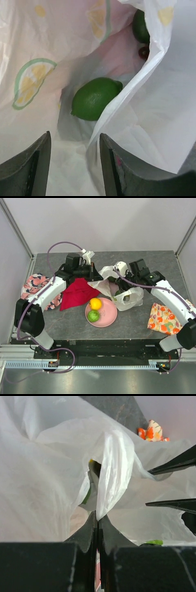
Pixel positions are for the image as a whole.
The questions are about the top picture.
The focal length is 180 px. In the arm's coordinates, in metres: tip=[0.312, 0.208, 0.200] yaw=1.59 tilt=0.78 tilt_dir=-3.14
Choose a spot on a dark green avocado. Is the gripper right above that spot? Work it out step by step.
Dark green avocado: at (140, 25)
Going straight down, the gripper lands at: (74, 116)
Offset right in the picture: about 0.100 m
Offset up in the picture: about 0.139 m
Picture right, in the arm's axes = (cos(yaw), sin(yaw)) = (cos(1.59), sin(1.59)) = (-0.019, 1.000)
Picture up, in the arm's axes = (-sin(yaw), cos(yaw)) = (-1.000, -0.019)
Move = offset right * picture right + offset up * picture up = 0.100 * (-0.019, 1.000) + 0.139 * (-1.000, -0.019) = (-0.141, 0.097) m
Goal = tip + move = (0.312, 0.208) + (-0.141, 0.097) = (0.171, 0.305) m
Length of the move = sqrt((-0.141)^2 + 0.097^2) = 0.171 m
Lined up (within 0.02 m)? 0.171 >= 0.02, so no
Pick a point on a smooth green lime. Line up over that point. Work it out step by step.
Smooth green lime: at (94, 98)
Going straight down, the gripper lands at: (74, 116)
Offset right in the picture: about 0.031 m
Offset up in the picture: about 0.030 m
Picture right, in the arm's axes = (cos(yaw), sin(yaw)) = (cos(1.59), sin(1.59)) = (-0.019, 1.000)
Picture up, in the arm's axes = (-sin(yaw), cos(yaw)) = (-1.000, -0.019)
Move = offset right * picture right + offset up * picture up = 0.031 * (-0.019, 1.000) + 0.030 * (-1.000, -0.019) = (-0.031, 0.030) m
Goal = tip + move = (0.312, 0.208) + (-0.031, 0.030) = (0.281, 0.238) m
Length of the move = sqrt((-0.031)^2 + 0.030^2) = 0.043 m
Lined up before the move (within 0.02 m)? 0.043 >= 0.02, so no
